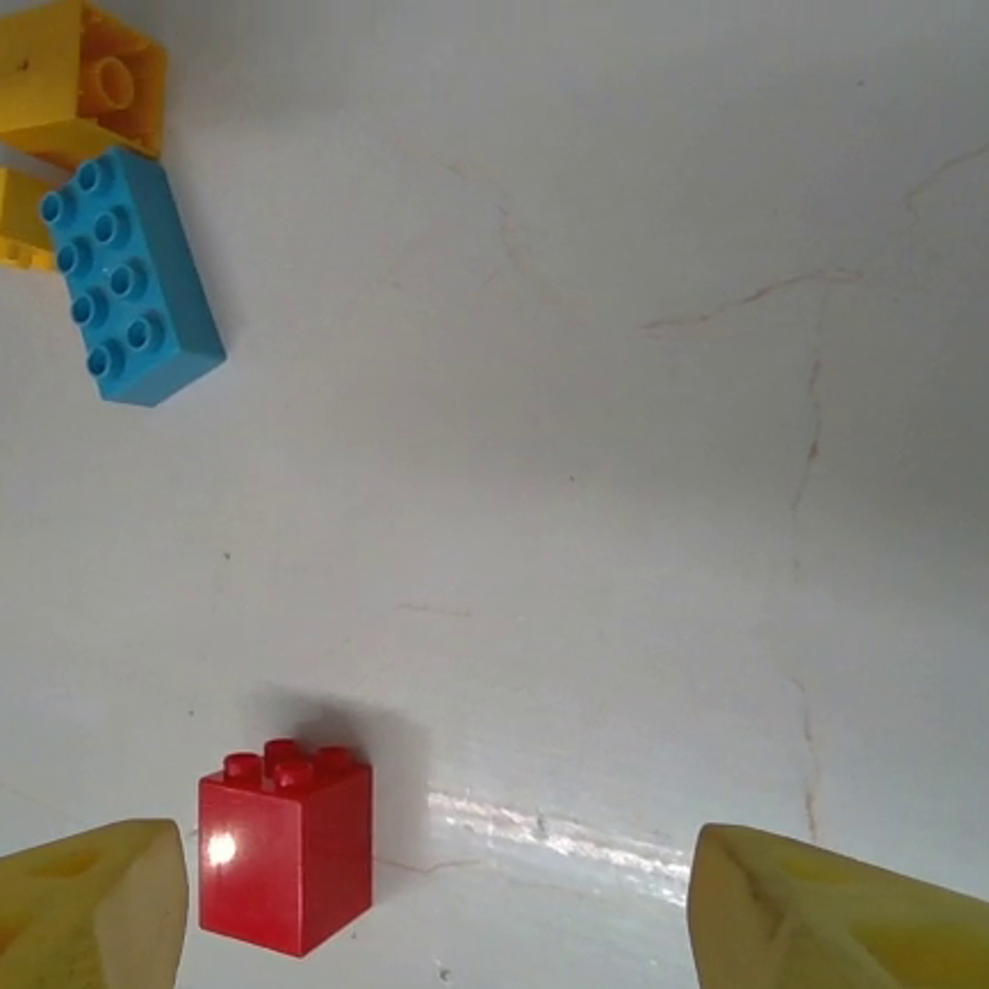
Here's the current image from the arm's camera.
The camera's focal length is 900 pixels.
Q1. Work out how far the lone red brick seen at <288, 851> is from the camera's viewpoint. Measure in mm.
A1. Close to 208 millimeters.

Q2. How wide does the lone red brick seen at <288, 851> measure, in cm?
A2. Approximately 4.3 centimeters.

